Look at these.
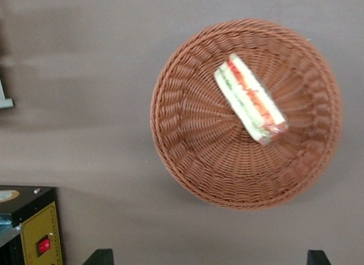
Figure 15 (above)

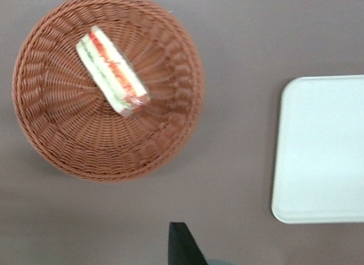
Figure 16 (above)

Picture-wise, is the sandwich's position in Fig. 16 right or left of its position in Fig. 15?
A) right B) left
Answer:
B
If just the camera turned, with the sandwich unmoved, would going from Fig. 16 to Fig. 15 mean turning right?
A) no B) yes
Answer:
A
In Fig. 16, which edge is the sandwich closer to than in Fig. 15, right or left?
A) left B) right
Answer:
A
